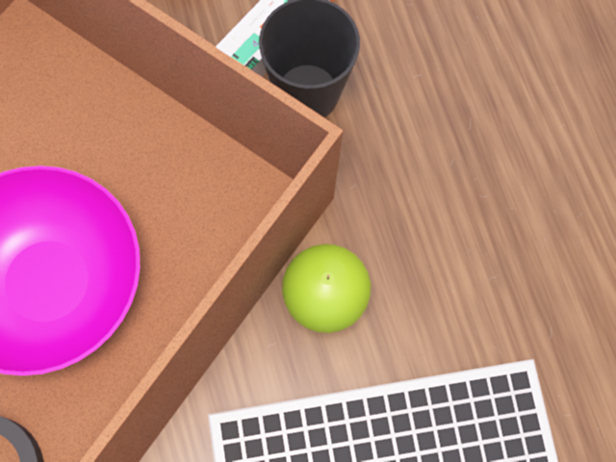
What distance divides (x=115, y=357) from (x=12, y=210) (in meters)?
0.170

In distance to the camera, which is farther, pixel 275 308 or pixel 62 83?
pixel 62 83

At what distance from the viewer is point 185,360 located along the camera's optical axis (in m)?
0.725

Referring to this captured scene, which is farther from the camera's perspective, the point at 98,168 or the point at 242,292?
the point at 98,168

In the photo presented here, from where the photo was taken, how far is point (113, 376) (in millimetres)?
835

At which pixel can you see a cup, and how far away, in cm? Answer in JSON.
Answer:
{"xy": [310, 51], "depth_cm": 90.5}

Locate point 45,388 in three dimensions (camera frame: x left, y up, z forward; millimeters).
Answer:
(239, -143, 831)

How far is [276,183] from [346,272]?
0.465 ft

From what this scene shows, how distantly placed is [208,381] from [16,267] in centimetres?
21.1

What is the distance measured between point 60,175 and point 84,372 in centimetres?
18.2

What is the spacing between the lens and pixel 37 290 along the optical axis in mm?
853

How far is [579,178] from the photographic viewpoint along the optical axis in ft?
2.956

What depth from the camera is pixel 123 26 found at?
0.822 metres

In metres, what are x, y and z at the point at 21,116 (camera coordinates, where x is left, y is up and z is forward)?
(0.285, 0.113, 0.907)

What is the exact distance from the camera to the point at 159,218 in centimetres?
87.9

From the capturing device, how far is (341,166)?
0.900 metres

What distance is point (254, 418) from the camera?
0.813 m

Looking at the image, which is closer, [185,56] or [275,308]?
[185,56]
